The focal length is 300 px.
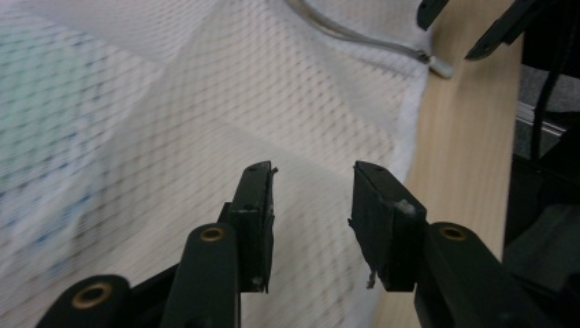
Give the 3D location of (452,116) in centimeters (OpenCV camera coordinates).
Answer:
(10.7, -3.2, 19.6)

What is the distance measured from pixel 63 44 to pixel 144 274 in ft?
0.46

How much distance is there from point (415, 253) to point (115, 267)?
120 millimetres

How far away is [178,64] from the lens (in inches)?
7.21

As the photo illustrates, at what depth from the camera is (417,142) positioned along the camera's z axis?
7.14 inches

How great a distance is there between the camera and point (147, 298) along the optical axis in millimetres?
62

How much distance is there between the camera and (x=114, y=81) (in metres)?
0.17

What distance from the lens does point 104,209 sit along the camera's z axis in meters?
0.14

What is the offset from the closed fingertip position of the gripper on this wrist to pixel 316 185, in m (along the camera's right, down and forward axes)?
(0.004, 0.004, 0.044)

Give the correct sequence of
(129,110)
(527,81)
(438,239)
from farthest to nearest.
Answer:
(527,81) → (129,110) → (438,239)

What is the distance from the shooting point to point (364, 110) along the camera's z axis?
0.19 metres

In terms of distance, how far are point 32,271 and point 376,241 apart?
13.7 cm

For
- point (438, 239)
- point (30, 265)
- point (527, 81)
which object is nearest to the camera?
point (438, 239)

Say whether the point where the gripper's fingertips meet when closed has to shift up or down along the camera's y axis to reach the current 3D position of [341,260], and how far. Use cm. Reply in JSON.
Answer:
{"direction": "down", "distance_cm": 3.8}

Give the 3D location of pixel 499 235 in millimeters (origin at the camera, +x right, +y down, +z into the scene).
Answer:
(112, 38, 158)

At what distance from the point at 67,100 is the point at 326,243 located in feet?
0.50

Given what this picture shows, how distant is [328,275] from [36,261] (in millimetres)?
125

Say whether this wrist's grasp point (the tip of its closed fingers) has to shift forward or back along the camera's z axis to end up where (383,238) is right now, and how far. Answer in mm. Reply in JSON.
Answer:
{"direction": "back", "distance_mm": 37}

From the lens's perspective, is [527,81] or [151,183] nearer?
[151,183]

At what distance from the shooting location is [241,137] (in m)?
0.17

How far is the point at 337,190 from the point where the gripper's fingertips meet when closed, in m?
0.05

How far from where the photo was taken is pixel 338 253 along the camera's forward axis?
14.2cm

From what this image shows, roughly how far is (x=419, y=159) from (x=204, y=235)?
0.14 metres

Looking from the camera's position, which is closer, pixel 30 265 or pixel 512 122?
pixel 30 265

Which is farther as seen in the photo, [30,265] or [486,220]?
[486,220]

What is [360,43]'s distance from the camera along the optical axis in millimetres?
214

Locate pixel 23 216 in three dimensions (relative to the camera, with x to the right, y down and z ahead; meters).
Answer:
(-0.116, 0.023, 0.128)
